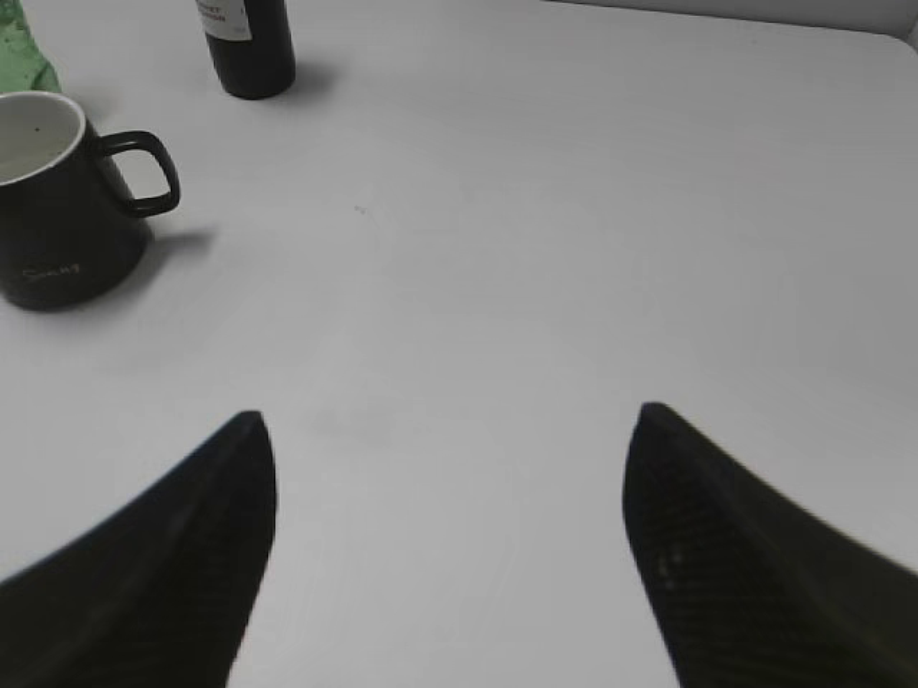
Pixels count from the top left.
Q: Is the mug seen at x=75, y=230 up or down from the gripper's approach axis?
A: Down
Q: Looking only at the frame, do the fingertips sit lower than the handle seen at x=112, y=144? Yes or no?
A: Yes
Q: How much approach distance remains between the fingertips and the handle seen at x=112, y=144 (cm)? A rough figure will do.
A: 29 cm
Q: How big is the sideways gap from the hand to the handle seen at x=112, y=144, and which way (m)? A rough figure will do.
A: Left by 0.18 m
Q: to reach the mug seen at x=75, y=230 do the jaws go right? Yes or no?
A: No
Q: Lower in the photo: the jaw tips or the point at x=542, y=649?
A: The point at x=542, y=649
